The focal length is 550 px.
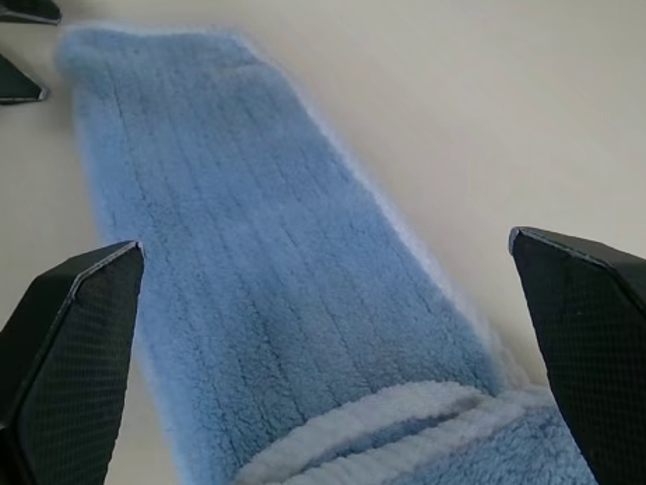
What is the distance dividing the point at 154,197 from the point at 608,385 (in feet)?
0.53

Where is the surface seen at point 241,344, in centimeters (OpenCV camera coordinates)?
(-2.5, 3.0, 16.5)

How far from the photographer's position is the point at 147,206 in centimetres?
19.6

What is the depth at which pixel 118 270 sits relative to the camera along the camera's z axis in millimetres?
87

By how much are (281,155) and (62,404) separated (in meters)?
0.17

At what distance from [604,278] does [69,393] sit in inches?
2.81

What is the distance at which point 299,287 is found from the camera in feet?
0.60

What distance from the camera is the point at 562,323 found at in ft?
0.29

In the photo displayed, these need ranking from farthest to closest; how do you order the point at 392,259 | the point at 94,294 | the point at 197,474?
1. the point at 392,259
2. the point at 197,474
3. the point at 94,294

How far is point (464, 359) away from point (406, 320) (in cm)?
2.1

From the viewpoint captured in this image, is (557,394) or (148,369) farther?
(148,369)

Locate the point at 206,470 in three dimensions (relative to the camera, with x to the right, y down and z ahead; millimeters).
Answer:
(-30, 59, 141)

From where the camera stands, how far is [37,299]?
0.07 m

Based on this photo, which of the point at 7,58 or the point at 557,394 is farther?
the point at 7,58

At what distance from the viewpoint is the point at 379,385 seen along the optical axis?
0.532ft

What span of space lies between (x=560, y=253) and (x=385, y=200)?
0.439ft

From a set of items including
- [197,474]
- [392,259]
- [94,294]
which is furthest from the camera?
[392,259]

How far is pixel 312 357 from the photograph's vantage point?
16.6cm

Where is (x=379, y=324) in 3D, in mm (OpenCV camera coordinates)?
(18, 26, 178)

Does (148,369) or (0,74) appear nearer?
(148,369)

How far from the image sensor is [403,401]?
158 mm

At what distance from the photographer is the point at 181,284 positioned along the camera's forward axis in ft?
0.57
